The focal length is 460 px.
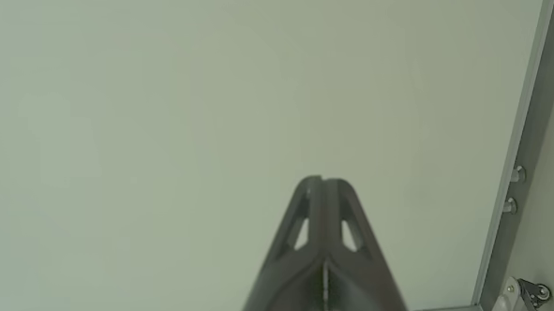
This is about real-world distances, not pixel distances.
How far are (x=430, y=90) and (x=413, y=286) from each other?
0.497m

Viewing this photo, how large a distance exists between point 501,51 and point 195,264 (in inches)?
28.96

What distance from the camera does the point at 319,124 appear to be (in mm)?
824

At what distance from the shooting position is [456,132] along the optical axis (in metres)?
0.832

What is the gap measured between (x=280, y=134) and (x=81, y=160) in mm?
368

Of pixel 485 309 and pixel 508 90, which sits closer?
pixel 508 90

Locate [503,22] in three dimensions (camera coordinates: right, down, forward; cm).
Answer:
(37.0, -21.6, 72.2)

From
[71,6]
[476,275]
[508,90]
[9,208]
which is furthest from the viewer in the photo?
[476,275]

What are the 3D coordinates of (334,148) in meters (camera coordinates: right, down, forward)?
(0.107, -0.012, 0.852)

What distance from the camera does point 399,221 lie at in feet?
3.112

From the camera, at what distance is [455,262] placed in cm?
101.5

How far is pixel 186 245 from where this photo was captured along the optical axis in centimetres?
97.5

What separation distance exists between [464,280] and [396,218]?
267mm

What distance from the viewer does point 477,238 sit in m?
0.978

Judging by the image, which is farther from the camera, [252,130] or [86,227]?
[86,227]

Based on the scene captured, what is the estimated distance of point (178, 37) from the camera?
74.0cm

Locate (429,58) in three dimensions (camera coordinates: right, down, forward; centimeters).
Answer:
(25.7, -16.2, 75.5)

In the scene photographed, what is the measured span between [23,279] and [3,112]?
1.350ft

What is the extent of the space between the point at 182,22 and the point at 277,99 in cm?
19.9

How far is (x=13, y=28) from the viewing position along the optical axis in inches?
28.79

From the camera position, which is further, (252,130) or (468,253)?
(468,253)

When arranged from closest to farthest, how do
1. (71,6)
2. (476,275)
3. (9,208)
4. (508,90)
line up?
(71,6) → (508,90) → (9,208) → (476,275)

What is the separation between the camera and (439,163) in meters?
0.870
